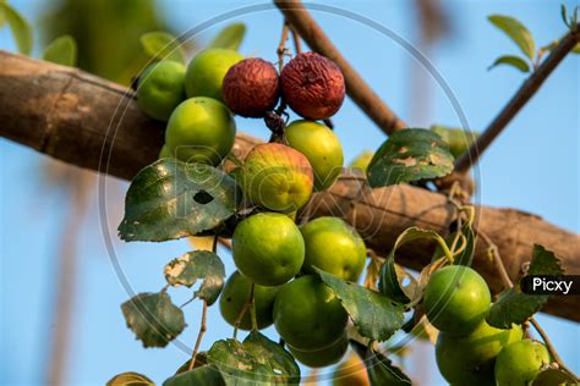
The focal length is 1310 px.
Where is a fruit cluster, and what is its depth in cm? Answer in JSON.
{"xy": [269, 186], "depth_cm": 41.4}
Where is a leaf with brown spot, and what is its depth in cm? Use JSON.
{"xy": [410, 158], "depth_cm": 47.8}
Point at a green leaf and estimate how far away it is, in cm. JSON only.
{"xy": [178, 200], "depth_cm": 41.5}
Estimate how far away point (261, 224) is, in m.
0.409
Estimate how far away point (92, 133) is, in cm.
53.5
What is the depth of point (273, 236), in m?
0.406
